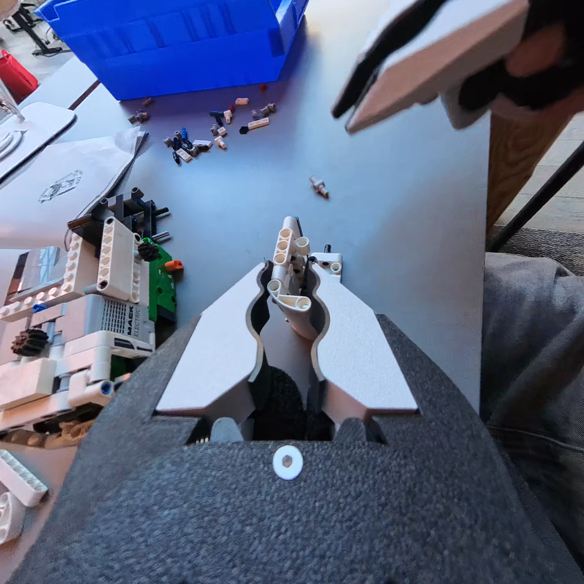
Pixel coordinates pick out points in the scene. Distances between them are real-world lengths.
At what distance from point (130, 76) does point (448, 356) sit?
50.0cm

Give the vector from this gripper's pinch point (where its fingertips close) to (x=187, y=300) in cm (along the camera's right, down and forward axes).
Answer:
(-8.3, 2.1, 4.4)

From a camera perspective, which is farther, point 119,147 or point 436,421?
point 119,147

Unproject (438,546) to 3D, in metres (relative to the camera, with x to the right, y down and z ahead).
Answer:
(0.024, 0.041, 0.040)

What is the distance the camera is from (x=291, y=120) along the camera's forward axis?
27.0 cm

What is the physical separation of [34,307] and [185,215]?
5.44 inches

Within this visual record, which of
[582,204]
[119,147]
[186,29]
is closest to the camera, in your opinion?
[186,29]

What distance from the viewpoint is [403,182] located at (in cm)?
20.3

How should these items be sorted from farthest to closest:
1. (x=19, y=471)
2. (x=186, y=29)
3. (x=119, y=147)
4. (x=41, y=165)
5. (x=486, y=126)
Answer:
(x=41, y=165) → (x=119, y=147) → (x=186, y=29) → (x=486, y=126) → (x=19, y=471)

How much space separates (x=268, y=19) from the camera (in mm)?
255

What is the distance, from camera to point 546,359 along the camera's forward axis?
248mm

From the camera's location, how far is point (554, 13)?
8.3 centimetres

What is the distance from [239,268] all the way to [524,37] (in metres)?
0.184

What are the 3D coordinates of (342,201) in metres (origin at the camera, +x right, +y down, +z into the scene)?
(0.042, -0.077, 0.208)

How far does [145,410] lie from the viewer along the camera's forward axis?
2.47 inches

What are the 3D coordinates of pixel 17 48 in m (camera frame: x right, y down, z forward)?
(-3.796, -3.359, 3.384)

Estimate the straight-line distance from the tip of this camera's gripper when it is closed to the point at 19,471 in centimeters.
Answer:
22.3

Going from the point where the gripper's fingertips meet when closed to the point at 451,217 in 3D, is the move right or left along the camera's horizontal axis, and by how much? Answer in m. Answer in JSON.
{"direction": "right", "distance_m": 0.118}

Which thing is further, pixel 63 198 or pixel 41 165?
pixel 41 165

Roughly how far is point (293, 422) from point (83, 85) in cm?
65.1

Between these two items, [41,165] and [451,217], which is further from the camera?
[41,165]

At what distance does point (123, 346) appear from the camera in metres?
0.129

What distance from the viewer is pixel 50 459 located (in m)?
0.164

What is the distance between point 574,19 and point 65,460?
33.6 cm

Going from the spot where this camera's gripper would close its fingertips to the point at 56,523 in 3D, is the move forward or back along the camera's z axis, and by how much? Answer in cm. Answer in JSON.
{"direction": "back", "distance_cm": 10.8}

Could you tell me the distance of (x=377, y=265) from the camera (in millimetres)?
176

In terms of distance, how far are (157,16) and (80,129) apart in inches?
8.04
